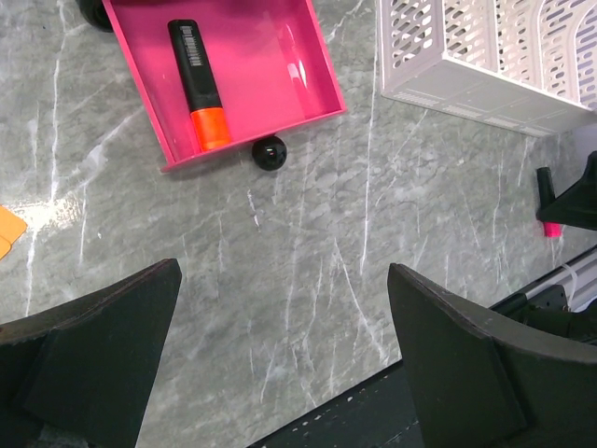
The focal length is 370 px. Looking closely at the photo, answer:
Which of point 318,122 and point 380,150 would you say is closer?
point 318,122

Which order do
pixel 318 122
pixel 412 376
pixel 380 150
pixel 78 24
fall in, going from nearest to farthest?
pixel 412 376 < pixel 78 24 < pixel 318 122 < pixel 380 150

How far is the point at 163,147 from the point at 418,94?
0.291 metres

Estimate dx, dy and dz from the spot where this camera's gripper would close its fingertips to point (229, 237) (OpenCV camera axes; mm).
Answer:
(-52, -8, 167)

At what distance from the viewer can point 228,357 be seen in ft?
1.009

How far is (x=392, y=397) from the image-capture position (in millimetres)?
382

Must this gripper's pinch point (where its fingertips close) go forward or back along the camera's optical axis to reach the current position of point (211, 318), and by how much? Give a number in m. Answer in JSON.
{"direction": "forward", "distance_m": 0.154}

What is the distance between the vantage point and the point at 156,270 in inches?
5.08

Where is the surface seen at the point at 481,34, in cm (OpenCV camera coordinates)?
(20.0, -20.8, 39.1)

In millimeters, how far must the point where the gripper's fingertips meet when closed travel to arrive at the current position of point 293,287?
196

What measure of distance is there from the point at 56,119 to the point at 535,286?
0.603 meters

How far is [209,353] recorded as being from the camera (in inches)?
11.84

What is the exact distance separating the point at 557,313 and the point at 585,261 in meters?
0.206

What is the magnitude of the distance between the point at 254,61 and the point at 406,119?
0.195m

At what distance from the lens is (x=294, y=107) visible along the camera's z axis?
348mm

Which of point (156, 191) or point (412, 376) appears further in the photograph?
point (156, 191)

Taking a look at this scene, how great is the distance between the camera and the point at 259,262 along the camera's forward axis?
1.075ft

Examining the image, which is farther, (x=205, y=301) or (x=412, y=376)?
(x=205, y=301)

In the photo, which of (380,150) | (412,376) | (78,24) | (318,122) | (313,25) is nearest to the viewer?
(412,376)

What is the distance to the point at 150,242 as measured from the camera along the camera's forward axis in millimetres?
287

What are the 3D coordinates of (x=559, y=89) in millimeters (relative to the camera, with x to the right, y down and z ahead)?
(337, -176, 464)

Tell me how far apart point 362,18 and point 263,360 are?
378 millimetres

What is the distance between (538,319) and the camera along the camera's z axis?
1.519ft

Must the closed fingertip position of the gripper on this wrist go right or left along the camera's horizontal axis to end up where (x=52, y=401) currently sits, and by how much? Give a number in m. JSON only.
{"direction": "left", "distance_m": 0.044}

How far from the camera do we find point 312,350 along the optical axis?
34.5cm

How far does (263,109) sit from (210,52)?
0.065m

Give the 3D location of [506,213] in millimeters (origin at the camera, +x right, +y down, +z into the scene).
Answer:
(290, -18, 503)
